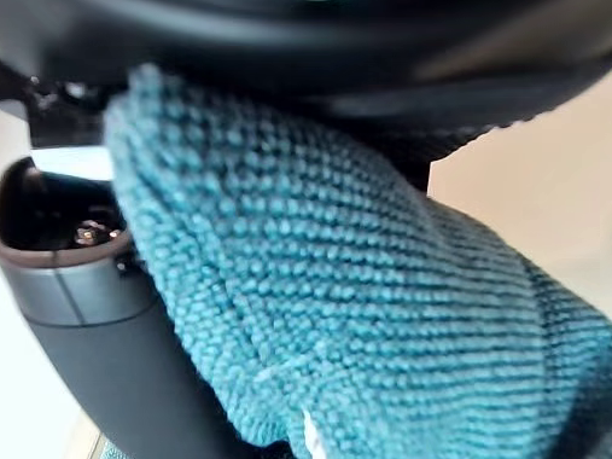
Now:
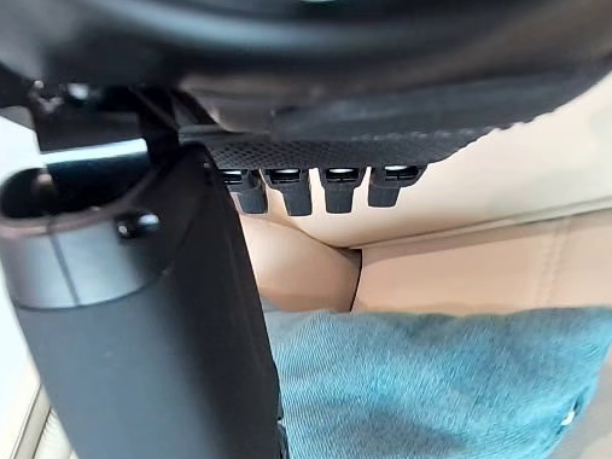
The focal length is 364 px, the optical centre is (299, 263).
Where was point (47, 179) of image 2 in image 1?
on the gripper
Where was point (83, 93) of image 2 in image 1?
on the gripper
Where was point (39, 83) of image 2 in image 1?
on the gripper
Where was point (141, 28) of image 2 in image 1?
on the gripper
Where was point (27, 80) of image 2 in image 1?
on the gripper
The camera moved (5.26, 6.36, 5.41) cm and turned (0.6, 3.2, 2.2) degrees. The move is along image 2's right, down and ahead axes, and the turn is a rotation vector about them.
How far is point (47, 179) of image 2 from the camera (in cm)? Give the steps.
Match in image 1: it moves with the camera, so can't triangulate
Depth by eye ≈ 5.7 cm
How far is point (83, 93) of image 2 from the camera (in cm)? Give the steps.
Match in image 1: it moves with the camera, so can't triangulate
Depth by eye ≈ 5.2 cm
